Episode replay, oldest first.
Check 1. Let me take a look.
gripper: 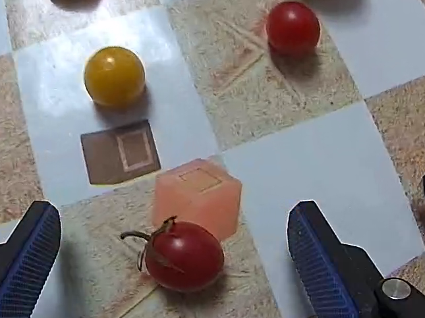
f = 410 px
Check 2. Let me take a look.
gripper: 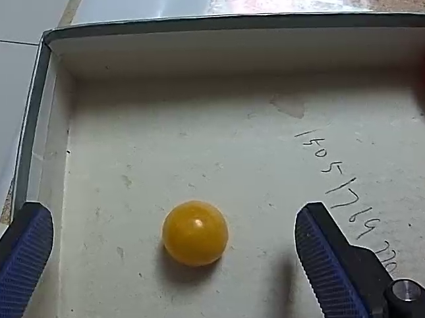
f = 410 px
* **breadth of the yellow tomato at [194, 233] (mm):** 21
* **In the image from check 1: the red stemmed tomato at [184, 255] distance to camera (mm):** 110
